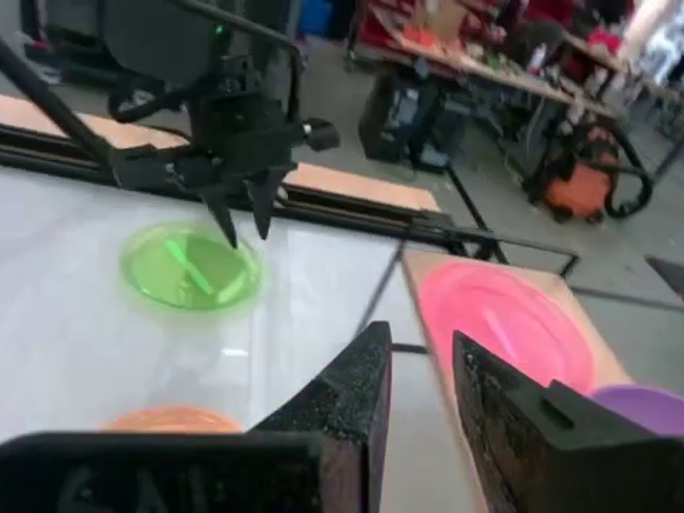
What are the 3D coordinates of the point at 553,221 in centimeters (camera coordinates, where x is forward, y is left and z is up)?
(298.5, -141.5, 23.3)

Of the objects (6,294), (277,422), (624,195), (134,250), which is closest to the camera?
(277,422)

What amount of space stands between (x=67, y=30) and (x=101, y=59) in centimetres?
17.9

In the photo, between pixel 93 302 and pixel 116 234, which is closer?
pixel 93 302

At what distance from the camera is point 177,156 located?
363 mm

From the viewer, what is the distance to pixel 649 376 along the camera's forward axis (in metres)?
1.990

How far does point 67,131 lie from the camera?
558 mm

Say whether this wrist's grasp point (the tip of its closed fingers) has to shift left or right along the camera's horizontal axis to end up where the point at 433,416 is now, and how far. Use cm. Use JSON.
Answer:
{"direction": "right", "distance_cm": 8.0}

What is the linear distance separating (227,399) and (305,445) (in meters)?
0.416

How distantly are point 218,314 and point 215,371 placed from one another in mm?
73

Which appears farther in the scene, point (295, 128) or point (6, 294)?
point (6, 294)

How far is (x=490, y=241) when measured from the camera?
29.28 inches

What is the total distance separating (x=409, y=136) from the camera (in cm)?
281.7

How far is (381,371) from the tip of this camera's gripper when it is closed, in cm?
3.1

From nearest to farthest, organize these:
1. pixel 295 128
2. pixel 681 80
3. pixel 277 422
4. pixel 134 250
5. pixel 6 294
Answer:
pixel 277 422
pixel 295 128
pixel 6 294
pixel 134 250
pixel 681 80

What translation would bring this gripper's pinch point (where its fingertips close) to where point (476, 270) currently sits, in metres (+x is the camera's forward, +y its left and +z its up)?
(0.338, -0.116, 0.006)

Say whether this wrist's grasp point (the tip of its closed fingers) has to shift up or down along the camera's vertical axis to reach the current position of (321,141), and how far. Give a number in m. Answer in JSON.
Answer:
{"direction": "up", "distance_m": 0.119}

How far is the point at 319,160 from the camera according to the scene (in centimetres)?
258.4

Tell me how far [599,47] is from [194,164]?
3860 millimetres

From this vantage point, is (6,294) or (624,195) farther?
(624,195)

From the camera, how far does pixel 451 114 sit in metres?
2.806

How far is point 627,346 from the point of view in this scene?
212.1 cm

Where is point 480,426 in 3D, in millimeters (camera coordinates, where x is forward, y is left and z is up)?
(81, -25, -31)

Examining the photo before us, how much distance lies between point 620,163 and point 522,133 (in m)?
0.754

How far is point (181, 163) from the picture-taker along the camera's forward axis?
0.359m

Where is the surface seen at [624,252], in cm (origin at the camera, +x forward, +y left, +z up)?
(294.3, -188.9, 2.4)

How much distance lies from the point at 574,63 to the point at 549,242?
64.73 inches
